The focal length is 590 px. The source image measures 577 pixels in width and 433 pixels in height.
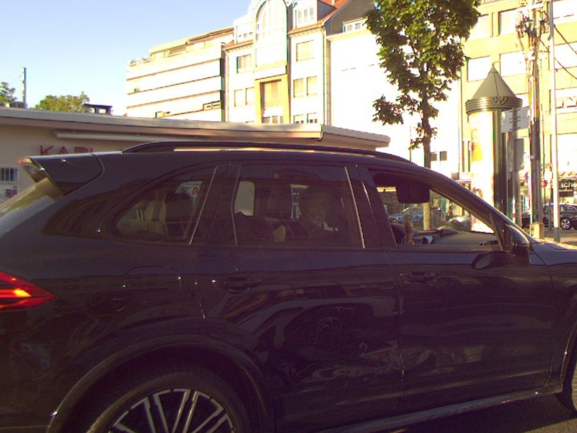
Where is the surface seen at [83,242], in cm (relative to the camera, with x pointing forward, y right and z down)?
(253, -82, 10)

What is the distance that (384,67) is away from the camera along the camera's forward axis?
13.3 meters

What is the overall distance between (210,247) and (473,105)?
1534 cm

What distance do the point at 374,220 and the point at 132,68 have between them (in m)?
73.6

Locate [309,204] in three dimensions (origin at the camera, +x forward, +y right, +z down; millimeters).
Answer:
(2953, 111, -56)

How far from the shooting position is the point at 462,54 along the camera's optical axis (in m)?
11.6

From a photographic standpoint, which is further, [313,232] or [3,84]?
[3,84]

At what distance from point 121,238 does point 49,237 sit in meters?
0.27

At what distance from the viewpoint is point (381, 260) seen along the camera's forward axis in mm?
3551

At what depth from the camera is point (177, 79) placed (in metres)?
67.6

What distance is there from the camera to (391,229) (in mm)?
4307

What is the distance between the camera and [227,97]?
203ft

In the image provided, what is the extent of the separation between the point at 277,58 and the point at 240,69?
5.63 metres

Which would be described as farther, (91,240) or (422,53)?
(422,53)

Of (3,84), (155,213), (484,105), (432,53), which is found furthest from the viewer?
(3,84)

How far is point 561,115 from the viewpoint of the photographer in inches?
1555

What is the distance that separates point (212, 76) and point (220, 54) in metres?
2.43

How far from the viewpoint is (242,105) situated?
60.6m

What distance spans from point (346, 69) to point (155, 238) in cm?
5155

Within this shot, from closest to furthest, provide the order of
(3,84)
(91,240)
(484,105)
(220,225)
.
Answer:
(91,240) → (220,225) → (484,105) → (3,84)

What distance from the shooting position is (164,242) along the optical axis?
2.70m

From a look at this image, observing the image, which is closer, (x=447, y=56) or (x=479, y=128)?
(x=447, y=56)

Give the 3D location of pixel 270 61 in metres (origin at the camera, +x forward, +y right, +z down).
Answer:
(57.13, -1.68, -14.50)
